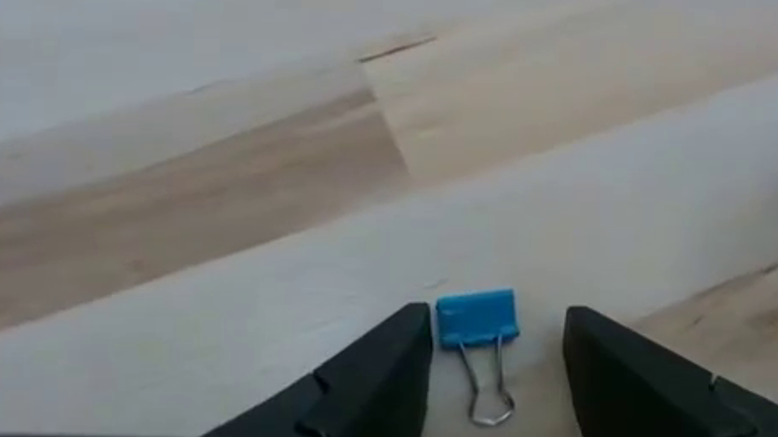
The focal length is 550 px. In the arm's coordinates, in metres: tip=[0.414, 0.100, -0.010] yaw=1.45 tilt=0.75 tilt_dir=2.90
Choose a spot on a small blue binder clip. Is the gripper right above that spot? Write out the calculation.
Small blue binder clip: at (477, 317)
Going straight down, the gripper lands at: (491, 336)
Error right in the image ~ -0.004 m
Error up in the image ~ 0.002 m
Image right, in the arm's axes = (cos(yaw), sin(yaw)) = (cos(1.45), sin(1.45)) = (0.121, 0.993)
Image up, in the arm's axes = (-sin(yaw), cos(yaw)) = (-0.993, 0.121)
Move = error right * image right + error up * image up = -0.004 * (0.121, 0.993) + 0.002 * (-0.993, 0.121) = (-0.002, -0.004) m
Goal = tip + move = (0.414, 0.100) + (-0.002, -0.004) = (0.412, 0.096) m
Length of the move = sqrt((-0.002)**2 + (-0.004)**2) = 0.004 m
Lined up (within 0.02 m)? 0.004 < 0.02, so yes
